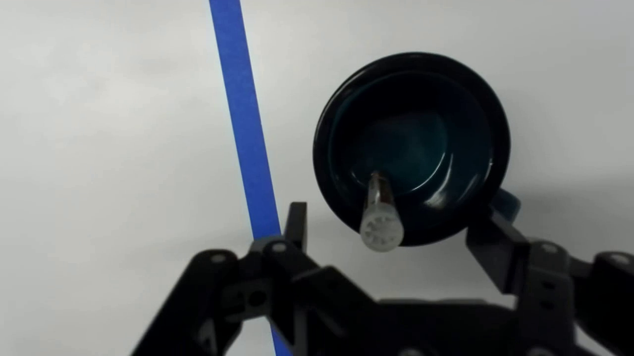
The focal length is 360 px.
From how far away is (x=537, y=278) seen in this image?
96mm

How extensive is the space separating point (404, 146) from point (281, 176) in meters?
0.10

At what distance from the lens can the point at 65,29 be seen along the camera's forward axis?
29.2 cm

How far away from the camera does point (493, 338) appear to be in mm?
84

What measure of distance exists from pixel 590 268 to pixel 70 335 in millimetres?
401

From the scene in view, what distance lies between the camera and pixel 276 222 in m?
0.30

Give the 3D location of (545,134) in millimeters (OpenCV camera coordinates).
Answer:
(171, -34, 275)

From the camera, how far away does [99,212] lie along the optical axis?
0.31m

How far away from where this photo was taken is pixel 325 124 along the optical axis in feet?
0.63

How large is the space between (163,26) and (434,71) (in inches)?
8.49

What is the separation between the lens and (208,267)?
4.22 inches

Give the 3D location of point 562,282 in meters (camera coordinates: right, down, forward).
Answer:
(0.063, 0.027, 0.094)

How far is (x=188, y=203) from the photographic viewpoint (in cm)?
30.5

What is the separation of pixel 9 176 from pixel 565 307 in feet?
1.31

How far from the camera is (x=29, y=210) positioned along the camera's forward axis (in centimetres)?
31.9

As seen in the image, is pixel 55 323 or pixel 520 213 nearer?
pixel 520 213

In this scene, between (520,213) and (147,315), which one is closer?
(520,213)

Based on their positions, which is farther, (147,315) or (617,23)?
(147,315)

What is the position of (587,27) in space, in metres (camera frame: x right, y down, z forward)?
(0.193, -0.110, 0.262)

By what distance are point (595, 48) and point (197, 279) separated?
31.0cm

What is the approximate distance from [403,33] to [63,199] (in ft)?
1.03
